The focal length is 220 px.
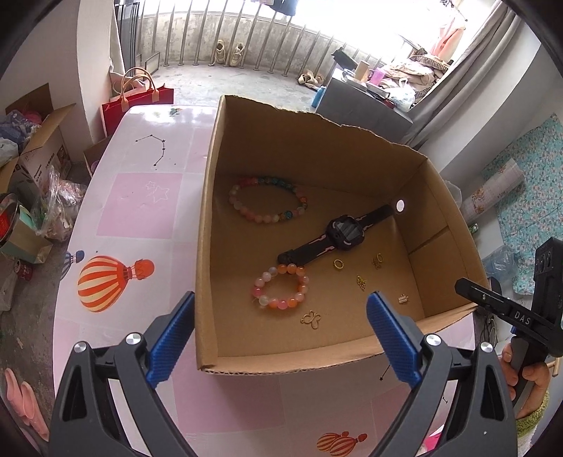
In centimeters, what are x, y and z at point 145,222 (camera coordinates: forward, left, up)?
(20.0, 14.7, 1.6)

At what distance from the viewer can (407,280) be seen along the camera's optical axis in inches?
10.53

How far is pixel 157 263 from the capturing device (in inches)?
7.32

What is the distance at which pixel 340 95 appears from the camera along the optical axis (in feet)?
3.175

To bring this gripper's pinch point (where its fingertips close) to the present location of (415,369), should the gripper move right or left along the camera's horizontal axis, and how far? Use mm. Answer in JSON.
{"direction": "right", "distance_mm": 48}

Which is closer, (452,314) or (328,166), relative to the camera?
(452,314)

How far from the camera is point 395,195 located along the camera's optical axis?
31.6 cm

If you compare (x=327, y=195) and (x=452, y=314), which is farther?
(x=327, y=195)

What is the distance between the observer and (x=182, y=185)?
0.237 meters

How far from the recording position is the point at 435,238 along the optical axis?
9.59 inches

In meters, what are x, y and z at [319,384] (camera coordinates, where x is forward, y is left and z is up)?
(0.173, -0.037, -0.143)

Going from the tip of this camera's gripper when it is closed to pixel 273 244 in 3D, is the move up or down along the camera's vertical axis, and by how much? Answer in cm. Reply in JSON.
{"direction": "up", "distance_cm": 2.7}

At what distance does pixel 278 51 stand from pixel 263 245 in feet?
6.820

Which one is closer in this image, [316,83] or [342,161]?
[342,161]

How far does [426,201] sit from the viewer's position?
0.259 m

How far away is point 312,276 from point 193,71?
6.339 ft

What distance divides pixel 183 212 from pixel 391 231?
0.945 feet

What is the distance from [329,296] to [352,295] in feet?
0.102

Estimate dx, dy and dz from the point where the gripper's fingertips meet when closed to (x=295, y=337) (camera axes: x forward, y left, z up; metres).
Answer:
(0.061, -0.013, -0.061)

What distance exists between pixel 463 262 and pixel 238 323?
0.270 metres

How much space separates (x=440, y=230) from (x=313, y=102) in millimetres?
1567

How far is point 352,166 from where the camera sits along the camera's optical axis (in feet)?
0.868

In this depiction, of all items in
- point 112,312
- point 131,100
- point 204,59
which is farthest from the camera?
point 204,59

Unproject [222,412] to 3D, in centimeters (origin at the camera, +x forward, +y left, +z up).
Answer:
(13.7, 5.2, -15.2)

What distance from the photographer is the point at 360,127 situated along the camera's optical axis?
110.1cm

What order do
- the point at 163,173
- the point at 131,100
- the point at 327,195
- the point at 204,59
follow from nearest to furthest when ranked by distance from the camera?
the point at 163,173
the point at 327,195
the point at 131,100
the point at 204,59

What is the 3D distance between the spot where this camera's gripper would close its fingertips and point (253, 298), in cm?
7.7
